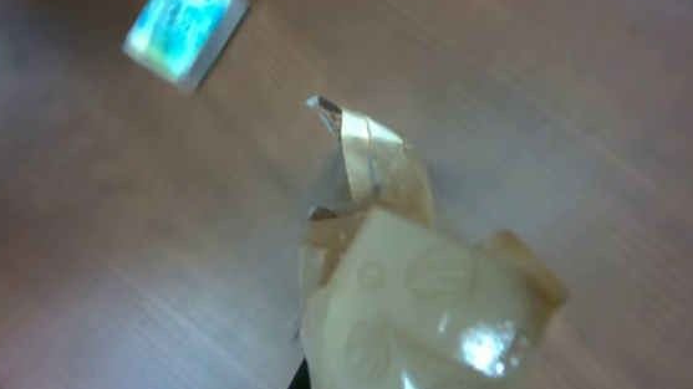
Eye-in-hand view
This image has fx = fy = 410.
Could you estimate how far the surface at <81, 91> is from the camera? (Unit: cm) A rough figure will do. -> It's about 32 cm away.
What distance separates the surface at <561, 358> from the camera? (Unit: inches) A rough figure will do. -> It's 10 in away.
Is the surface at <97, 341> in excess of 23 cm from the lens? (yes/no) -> Yes.
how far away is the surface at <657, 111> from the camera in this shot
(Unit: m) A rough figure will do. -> Around 0.26 m.
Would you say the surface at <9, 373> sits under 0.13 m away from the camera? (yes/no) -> No.
